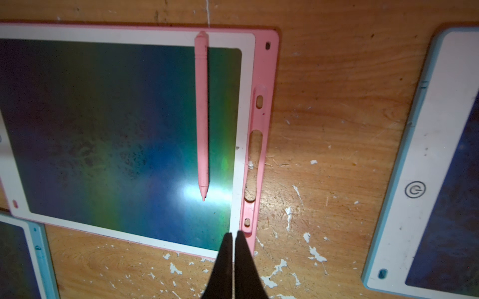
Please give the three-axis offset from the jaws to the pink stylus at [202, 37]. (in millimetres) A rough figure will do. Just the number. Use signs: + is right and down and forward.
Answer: -25, -99, 80
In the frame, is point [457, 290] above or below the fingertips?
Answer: below
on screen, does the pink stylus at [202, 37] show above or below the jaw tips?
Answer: above
